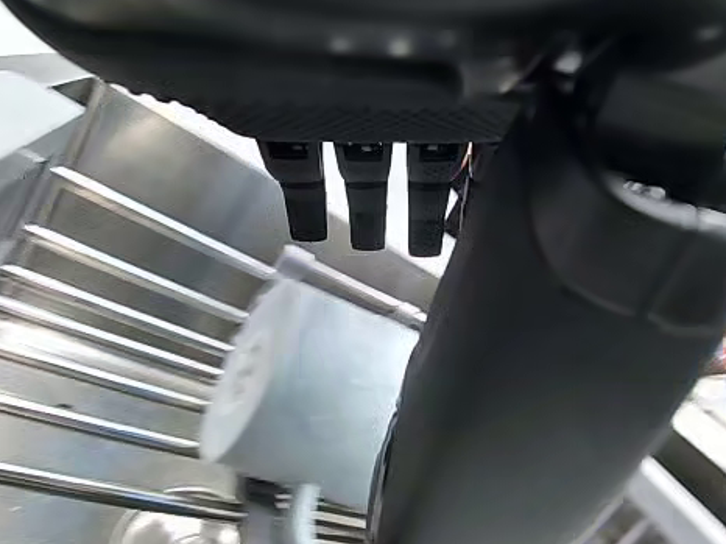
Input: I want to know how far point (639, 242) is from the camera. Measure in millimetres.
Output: Point (639, 242) is at a depth of 46 millimetres.
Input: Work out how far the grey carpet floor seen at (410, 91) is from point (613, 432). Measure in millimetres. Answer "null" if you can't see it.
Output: null
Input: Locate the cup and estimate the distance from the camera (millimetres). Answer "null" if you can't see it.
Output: (304, 379), 171 millimetres
